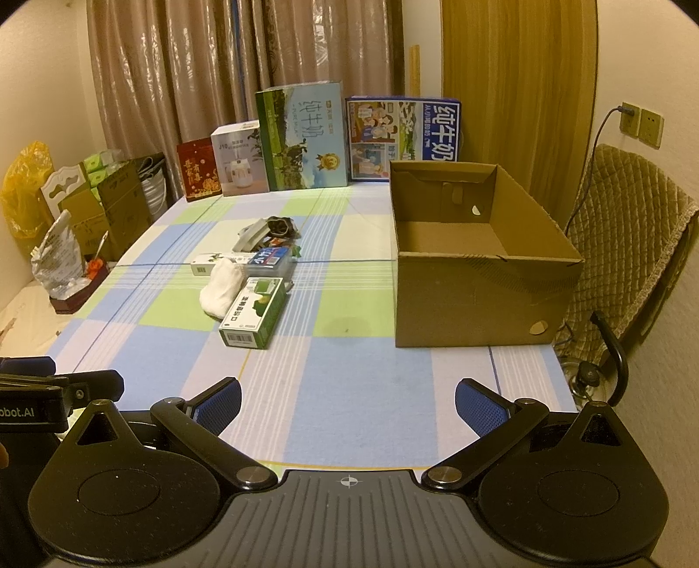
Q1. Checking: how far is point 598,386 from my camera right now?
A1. Roughly 421 mm.

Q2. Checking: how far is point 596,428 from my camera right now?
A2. Roughly 66 mm.

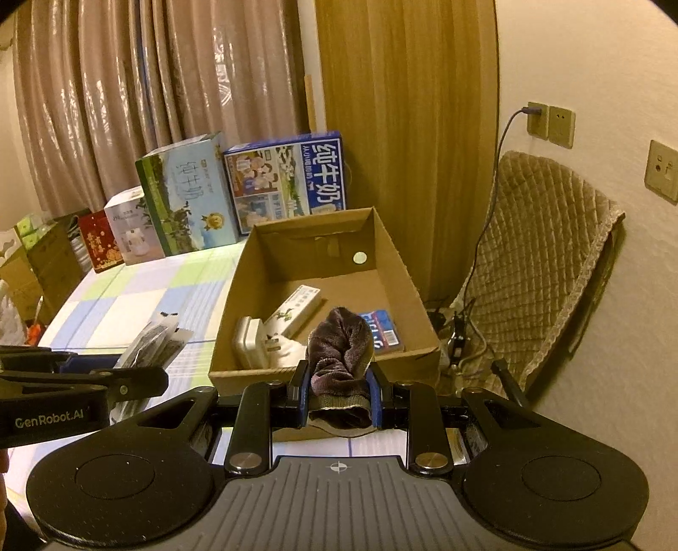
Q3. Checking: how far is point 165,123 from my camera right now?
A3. Roughly 1266 mm.

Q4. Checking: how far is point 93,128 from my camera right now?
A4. Roughly 1162 mm.

